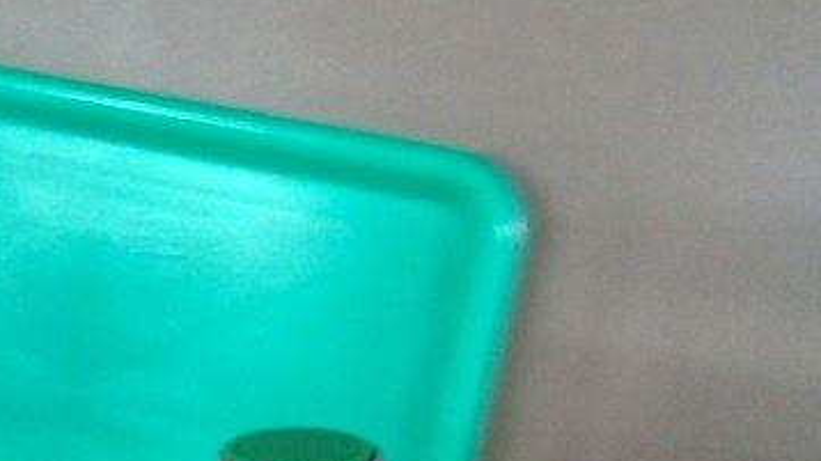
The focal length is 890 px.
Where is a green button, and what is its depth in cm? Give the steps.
Pixel: (303, 452)
Edges: (223, 452), (374, 452)
Size in the image = 374 - 223 = 151 px
Real size ≈ 2.4 cm
Distance = focal length × real size / size in the image = 890 × 2.4 / 151 = 14.1 cm
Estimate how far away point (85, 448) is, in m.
0.381
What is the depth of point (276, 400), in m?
0.361
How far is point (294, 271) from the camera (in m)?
0.349
